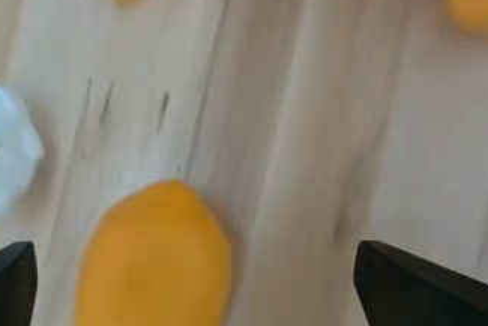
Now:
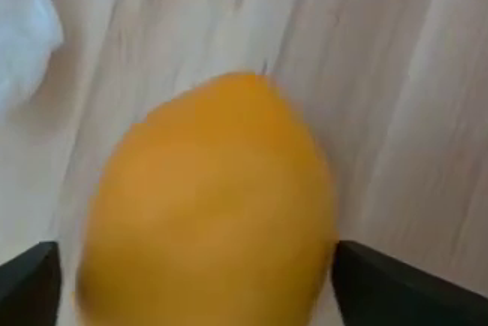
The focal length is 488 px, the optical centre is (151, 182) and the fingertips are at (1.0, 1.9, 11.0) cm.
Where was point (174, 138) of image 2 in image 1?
[124, 227]
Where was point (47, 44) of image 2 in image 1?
[34, 159]
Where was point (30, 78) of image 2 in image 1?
[24, 183]
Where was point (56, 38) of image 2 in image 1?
[39, 154]
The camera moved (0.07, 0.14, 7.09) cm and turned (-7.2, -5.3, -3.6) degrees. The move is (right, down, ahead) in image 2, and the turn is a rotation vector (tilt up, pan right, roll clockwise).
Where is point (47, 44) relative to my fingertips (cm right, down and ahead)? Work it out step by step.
Same point in image 1: (34, 159)
Lens distortion: small
Without the rotation = (34, 159) rotated by (7.2, 5.3, 3.6) degrees = (83, 92)
Disparity in y = 92 - 44 = 48 px
Pixels from centre = 92 - 182 = -90 px
Depth = (focal length * move down - pixels from centre * move ahead) / disparity = (488 * 0.14 - (-90) * 7.09) / 48 = (68.32 - (-638.1)) / 48 = 706.42 / 48 = 14.7 cm
Right of the camera = (x - centre x) * depth / focal length = (47 - 151) * 14.7 / 488 = -3.1 cm
Down from the camera = (y - centre y) * depth / focal length = (44 - 182) * 14.7 / 488 = -4.2 cm
Offset = (right, down, depth) - fingertips = (-3.1, -4.2, 14.7) - (1.0, 1.9, 11.0) = (-4.1, -6.1, 3.7) cm
Between the fingers? no
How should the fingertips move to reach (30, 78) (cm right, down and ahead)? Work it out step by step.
Same point in image 1: (24, 183)
Lens distortion: small
Without the rotation = (24, 183) rotated by (7.2, 5.3, 3.6) degrees = (72, 115)
Disparity in x = 72 - 30 = 42 px
Pixels from centre = 72 - 151 = -79 px
Depth = (focal length * move right - pixels from centre * move ahead) / disparity = (488 * 0.07 - (-79) * 7.09) / 42 = (34.16 - (-560.11)) / 42 = 594.27 / 42 = 14.1 cm
Right of the camera = (x - centre x) * depth / focal length = (30 - 151) * 14.1 / 488 = -3.5 cm
Down from the camera = (y - centre y) * depth / focal length = (78 - 182) * 14.1 / 488 = -3.0 cm
Offset = (right, down, depth) - fingertips = (-3.5, -3.0, 14.1) - (1.0, 1.9, 11.0) = (-4.5, -4.9, 3.1) cm
Between the fingers? no
